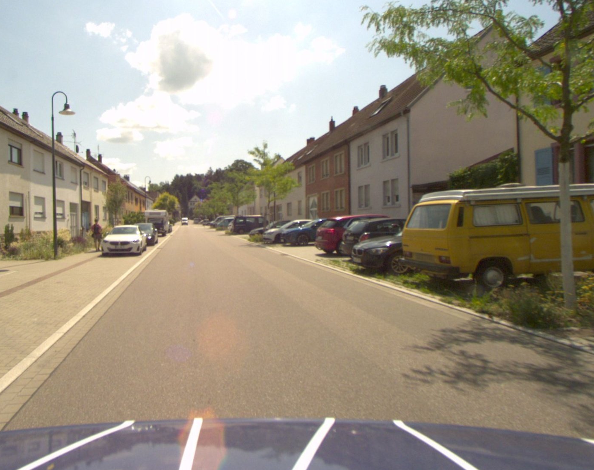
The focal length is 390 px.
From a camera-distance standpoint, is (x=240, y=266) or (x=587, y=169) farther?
(x=587, y=169)

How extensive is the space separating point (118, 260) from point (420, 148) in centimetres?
1722

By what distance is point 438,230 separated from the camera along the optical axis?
9.76 metres

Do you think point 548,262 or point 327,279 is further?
point 327,279

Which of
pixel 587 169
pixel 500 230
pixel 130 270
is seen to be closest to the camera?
pixel 500 230

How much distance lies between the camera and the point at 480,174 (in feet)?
61.5

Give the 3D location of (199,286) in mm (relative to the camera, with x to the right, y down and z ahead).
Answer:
(-2484, 1289, 9528)

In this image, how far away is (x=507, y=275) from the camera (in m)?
8.77

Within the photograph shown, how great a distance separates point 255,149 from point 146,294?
2124cm

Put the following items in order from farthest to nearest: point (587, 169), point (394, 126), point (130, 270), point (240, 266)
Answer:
point (394, 126) > point (587, 169) > point (240, 266) > point (130, 270)

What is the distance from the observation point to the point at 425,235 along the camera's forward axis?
30.8 feet

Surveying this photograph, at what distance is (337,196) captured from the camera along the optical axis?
3412 cm

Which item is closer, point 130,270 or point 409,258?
point 409,258

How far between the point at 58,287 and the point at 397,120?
69.8 feet

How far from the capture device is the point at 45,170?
73.7ft

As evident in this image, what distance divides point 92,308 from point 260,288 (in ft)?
12.8

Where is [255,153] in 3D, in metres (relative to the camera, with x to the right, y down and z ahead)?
(-3.12, -5.78, 27.77)

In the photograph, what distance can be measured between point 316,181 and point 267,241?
15100 mm

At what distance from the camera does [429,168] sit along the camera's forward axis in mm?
23753

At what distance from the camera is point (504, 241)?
342 inches

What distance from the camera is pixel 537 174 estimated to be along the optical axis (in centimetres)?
1635

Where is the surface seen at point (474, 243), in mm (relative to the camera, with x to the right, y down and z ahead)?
(3215, 156, 8559)

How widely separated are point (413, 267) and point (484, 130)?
17713 mm
